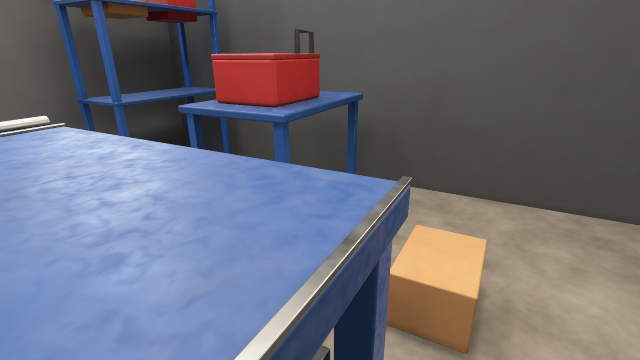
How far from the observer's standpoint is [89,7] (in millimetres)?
2215

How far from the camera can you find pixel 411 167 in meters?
2.613

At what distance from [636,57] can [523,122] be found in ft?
1.966

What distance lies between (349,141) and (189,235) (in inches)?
75.85

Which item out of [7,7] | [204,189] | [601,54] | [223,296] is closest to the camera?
[223,296]

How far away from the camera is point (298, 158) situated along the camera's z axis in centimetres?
309.0

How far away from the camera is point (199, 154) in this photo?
66.7cm

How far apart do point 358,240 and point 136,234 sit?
0.787 feet

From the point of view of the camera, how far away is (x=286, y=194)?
0.476 metres

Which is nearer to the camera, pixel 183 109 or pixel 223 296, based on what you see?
pixel 223 296

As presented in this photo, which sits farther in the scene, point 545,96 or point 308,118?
point 308,118

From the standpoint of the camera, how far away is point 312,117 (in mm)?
2889

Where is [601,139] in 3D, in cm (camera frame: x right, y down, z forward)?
(164.4, -23.7, 201.0)

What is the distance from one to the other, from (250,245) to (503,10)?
2313mm

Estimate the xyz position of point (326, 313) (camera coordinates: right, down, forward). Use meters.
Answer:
(0.006, 0.115, 0.296)

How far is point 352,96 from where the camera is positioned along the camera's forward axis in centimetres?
203.3

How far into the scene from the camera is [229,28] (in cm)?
301.0

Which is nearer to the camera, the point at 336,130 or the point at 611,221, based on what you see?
the point at 611,221

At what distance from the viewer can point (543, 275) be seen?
5.258ft

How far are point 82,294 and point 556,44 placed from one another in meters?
2.454

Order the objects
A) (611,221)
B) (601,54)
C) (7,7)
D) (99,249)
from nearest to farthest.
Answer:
(99,249), (601,54), (611,221), (7,7)

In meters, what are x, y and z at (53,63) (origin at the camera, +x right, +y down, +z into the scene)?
(-1.988, -0.869, 2.567)

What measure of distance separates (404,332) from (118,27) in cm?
322.2
